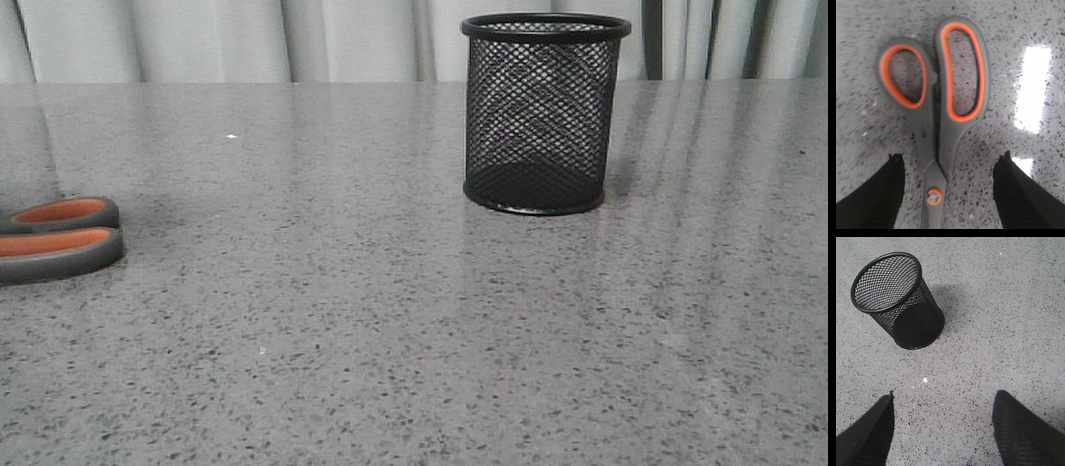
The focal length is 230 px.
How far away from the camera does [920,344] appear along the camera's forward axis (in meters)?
0.322

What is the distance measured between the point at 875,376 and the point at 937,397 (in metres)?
0.099

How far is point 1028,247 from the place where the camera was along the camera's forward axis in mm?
357

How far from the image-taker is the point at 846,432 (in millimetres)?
80

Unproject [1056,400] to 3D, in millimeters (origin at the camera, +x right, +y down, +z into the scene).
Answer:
(110, 50, 248)

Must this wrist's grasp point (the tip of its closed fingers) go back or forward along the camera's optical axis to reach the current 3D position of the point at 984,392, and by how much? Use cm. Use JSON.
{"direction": "forward", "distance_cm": 15.5}

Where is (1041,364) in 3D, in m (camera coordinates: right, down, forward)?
(0.103, 0.015, 0.269)

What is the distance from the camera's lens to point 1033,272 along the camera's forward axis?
0.331 m

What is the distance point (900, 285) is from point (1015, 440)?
28.0 cm

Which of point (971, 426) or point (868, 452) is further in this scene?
point (971, 426)

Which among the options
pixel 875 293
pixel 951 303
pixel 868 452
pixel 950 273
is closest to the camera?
pixel 868 452

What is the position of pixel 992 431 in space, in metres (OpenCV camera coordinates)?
(0.044, 0.084, 0.252)

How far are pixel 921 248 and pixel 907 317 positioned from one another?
22.3 cm

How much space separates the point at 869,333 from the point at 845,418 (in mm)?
132

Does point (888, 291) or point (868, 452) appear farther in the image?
point (888, 291)

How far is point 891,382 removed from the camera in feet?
1.030

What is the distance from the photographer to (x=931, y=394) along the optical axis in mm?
290

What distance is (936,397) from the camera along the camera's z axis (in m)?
0.286

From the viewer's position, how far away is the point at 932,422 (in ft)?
0.899

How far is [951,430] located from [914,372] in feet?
0.302

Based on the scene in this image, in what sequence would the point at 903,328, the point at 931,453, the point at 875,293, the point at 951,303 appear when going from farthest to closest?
the point at 951,303, the point at 875,293, the point at 903,328, the point at 931,453

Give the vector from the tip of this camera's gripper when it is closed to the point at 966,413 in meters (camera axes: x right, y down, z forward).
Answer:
(0.021, 0.041, 0.150)

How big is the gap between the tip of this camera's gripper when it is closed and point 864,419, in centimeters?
4.2

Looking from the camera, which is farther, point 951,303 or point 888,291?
point 951,303

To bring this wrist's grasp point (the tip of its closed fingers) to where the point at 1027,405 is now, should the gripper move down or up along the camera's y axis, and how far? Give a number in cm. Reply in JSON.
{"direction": "down", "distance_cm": 2.8}

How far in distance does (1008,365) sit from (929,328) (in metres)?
0.110

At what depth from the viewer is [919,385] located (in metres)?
0.300
